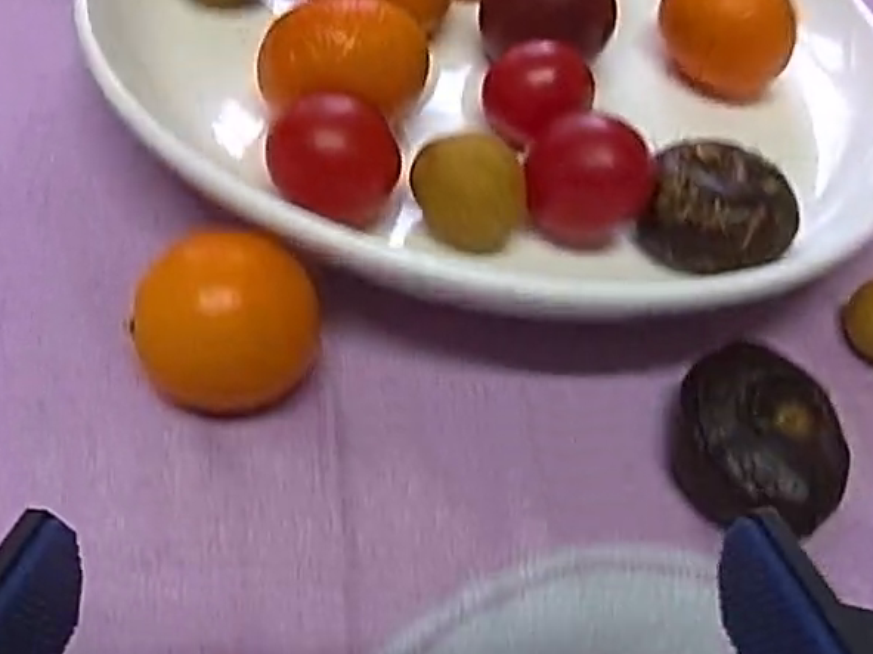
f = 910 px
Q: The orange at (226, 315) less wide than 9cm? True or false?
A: True.
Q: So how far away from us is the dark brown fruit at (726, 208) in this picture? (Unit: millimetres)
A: Around 204mm.
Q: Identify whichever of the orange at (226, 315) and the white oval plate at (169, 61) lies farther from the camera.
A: The white oval plate.
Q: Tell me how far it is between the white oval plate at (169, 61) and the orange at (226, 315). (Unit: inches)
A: Around 4.1in.
